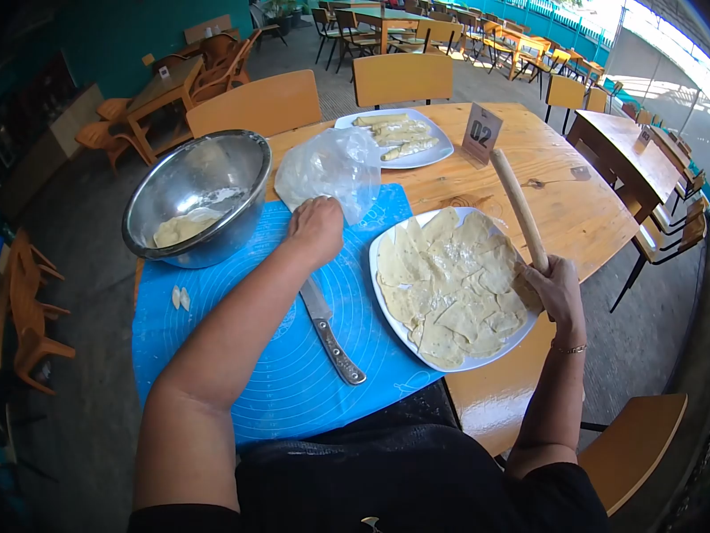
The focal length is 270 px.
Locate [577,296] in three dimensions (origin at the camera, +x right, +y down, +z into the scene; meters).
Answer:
(0.296, 0.038, 0.273)

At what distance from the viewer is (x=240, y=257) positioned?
400 millimetres

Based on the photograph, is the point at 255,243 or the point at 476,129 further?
the point at 476,129

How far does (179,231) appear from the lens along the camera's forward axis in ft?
1.219

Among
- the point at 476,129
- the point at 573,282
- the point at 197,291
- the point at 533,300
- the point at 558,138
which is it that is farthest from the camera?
the point at 558,138

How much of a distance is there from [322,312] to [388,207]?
0.209 m

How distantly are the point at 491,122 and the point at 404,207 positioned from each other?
257mm

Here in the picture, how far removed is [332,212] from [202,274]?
0.234 m

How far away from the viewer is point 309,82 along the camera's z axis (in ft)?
2.216

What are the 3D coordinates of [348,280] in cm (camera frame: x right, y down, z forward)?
(-0.9, 1.9, 38.0)

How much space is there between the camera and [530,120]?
0.650 metres

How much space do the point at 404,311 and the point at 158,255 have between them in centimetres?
32.6

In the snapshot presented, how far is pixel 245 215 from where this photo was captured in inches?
14.14

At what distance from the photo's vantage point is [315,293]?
364mm

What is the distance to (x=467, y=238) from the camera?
0.402 meters

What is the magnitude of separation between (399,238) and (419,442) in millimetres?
275

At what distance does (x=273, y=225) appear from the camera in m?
0.436

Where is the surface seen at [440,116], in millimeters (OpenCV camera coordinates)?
(223, -396, 617)

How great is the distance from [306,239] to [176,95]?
2303 mm

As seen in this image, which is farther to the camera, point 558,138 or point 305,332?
point 558,138

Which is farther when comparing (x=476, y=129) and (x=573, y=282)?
(x=476, y=129)

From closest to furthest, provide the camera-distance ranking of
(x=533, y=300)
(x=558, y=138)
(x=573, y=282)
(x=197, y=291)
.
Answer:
(x=573, y=282) < (x=533, y=300) < (x=197, y=291) < (x=558, y=138)

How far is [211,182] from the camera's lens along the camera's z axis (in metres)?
0.482
